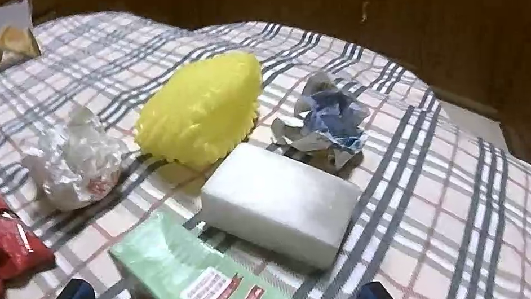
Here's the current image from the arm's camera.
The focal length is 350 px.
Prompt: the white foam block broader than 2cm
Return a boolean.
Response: true

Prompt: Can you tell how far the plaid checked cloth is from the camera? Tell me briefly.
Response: About 18.5cm from the camera.

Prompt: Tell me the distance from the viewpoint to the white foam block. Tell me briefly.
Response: 17.8cm, roughly.

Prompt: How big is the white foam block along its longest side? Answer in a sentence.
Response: I make the white foam block about 7.8cm.

